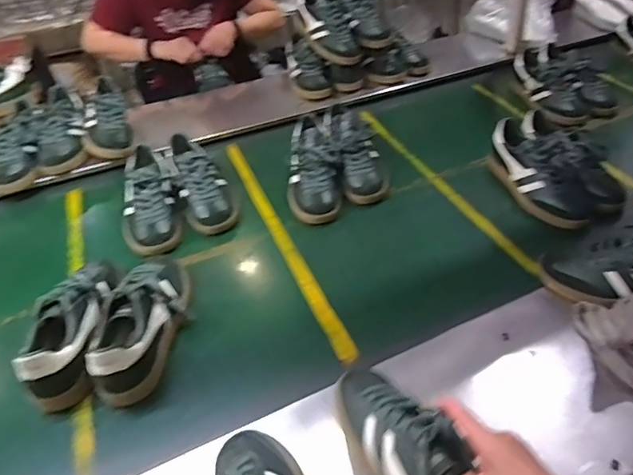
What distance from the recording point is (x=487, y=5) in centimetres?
146.5

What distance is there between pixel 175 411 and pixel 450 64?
197.6 centimetres

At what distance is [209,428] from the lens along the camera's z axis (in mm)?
734

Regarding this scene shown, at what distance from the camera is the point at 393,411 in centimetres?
48.4

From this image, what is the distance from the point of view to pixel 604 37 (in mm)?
1339

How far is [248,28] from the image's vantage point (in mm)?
1509

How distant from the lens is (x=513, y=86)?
1.21m

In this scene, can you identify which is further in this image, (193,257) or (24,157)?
(24,157)

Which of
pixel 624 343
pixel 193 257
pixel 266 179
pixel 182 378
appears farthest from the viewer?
pixel 266 179

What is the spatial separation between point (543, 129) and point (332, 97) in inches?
21.91

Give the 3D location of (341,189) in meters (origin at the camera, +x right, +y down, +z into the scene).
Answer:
(0.055, -0.099, 0.980)

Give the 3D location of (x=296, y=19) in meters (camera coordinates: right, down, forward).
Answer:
(-0.050, -0.599, 1.332)

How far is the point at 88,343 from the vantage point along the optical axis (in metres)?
0.71

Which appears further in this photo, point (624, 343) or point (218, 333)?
point (218, 333)

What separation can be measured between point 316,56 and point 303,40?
8.7 centimetres

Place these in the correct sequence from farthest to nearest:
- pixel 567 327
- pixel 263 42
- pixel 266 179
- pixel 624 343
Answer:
pixel 263 42 → pixel 266 179 → pixel 567 327 → pixel 624 343

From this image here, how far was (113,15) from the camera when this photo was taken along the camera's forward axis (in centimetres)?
148.9

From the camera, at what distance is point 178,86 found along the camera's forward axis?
1.49 meters

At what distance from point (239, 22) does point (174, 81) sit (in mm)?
269

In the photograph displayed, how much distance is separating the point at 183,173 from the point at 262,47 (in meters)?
1.75

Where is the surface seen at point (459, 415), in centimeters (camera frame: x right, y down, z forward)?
(13.9, 17.1, 45.2)

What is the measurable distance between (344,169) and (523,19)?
0.80m

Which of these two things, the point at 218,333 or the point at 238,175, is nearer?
the point at 218,333
